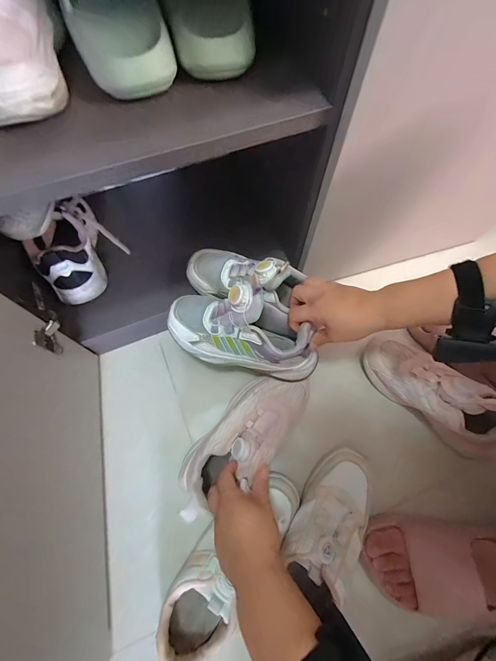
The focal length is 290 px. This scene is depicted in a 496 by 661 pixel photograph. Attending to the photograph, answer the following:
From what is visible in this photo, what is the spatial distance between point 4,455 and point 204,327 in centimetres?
41.7

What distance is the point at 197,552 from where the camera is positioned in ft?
1.25

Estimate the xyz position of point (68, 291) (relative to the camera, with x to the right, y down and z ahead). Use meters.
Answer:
(-0.290, -0.063, 0.473)

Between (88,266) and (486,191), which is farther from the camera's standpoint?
(486,191)

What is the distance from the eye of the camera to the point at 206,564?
1.159 feet

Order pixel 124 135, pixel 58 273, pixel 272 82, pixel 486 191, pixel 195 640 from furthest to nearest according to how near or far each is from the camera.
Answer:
pixel 486 191 > pixel 58 273 > pixel 195 640 > pixel 272 82 > pixel 124 135

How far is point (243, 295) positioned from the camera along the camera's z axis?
38.5 cm

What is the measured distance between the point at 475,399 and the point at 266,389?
0.29 m

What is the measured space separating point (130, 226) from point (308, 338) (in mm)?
398

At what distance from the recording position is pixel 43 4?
0.30m

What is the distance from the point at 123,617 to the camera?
1.287 ft

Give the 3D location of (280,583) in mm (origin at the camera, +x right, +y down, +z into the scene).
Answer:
(28, 216, 250)

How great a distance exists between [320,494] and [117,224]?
563 mm

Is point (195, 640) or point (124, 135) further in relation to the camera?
point (195, 640)

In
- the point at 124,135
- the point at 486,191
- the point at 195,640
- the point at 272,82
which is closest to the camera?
the point at 124,135

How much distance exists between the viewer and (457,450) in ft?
1.55

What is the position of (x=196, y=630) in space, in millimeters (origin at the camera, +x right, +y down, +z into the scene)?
(-66, 381, 370)

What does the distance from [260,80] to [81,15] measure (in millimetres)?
180

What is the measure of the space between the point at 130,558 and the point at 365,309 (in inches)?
18.93

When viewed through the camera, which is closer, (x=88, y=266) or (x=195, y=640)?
(x=195, y=640)

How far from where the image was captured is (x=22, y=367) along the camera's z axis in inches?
26.26

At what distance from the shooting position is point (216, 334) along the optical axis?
0.43 m

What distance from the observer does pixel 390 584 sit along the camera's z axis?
394 millimetres
